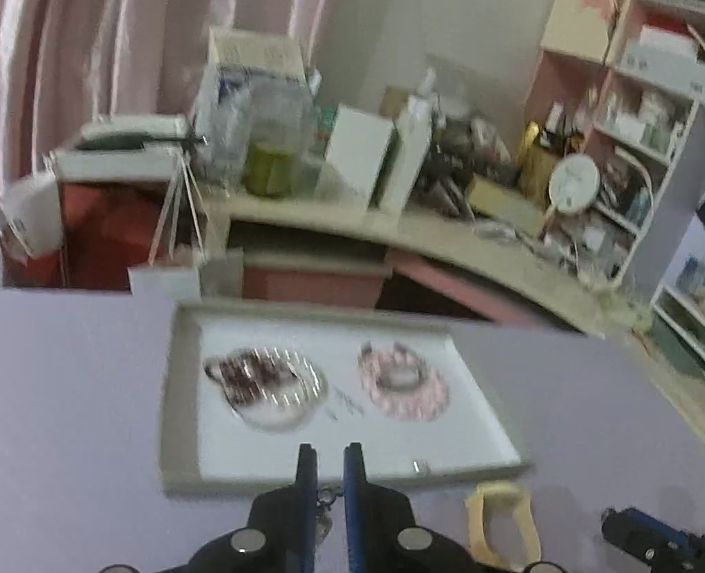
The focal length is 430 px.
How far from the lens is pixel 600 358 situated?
59.8 centimetres

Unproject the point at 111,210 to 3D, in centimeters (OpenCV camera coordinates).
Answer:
(-43.3, -15.3, 68.4)

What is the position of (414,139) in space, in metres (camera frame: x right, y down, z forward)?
(0.125, -0.300, 0.824)

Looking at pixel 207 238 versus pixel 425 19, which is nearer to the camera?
pixel 207 238

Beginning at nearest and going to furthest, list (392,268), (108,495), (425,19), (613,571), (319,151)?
(108,495)
(613,571)
(319,151)
(392,268)
(425,19)

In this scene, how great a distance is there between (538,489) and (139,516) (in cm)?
32.9

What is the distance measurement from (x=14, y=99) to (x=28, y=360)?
0.76 m

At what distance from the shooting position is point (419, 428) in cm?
35.4

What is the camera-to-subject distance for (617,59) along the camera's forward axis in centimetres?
88.0

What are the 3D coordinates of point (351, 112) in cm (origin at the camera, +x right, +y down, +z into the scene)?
(0.0, -33.3, 76.9)

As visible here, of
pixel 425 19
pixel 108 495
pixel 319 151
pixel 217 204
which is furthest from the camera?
pixel 425 19

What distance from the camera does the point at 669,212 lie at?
841mm

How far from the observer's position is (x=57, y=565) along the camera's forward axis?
16.4 centimetres

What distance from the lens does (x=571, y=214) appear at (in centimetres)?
105.5

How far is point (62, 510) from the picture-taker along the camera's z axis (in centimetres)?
19.5

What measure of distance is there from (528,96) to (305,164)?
85.3 centimetres

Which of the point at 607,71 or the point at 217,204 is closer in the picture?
the point at 217,204

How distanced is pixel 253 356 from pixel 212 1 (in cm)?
89.4

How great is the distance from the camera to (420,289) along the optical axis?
0.91 metres

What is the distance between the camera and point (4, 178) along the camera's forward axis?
72.9 centimetres

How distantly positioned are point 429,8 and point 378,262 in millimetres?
740

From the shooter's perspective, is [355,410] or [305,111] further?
[305,111]

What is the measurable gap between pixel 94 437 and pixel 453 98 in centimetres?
114.5
